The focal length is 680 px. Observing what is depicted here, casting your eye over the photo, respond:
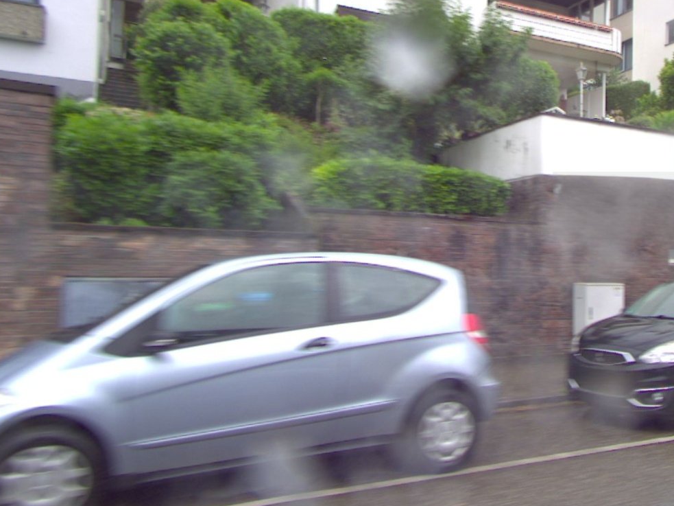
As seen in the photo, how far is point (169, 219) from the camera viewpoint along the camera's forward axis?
31.0ft

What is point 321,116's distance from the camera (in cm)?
1601

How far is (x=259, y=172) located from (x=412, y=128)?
4212 mm

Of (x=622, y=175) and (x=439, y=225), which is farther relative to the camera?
(x=622, y=175)

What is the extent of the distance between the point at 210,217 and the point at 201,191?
34cm

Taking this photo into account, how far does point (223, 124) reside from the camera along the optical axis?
10.1 metres

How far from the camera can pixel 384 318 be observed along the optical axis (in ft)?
16.0

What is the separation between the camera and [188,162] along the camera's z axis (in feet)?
29.6

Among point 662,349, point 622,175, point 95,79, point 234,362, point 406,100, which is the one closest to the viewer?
point 234,362

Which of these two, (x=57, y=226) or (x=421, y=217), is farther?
(x=421, y=217)

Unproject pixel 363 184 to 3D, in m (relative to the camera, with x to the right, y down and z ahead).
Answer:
(0.41, -0.96, 9.90)

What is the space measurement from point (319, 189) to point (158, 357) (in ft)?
19.3

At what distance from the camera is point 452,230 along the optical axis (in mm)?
9892

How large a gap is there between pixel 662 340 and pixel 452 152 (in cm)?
773

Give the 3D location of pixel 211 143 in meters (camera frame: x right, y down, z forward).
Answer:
(-1.68, -1.44, 9.74)

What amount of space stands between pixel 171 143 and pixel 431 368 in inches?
232

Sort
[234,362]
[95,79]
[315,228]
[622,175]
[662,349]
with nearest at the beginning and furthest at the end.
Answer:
1. [234,362]
2. [662,349]
3. [315,228]
4. [622,175]
5. [95,79]

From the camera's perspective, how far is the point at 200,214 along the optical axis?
29.4 feet

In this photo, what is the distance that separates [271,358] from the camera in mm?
4472

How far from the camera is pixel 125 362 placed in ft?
13.9

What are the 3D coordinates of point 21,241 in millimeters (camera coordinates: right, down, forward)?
(-3330, -121, 7931)

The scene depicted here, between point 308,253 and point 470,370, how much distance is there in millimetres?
4457

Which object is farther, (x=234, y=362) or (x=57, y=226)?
(x=57, y=226)
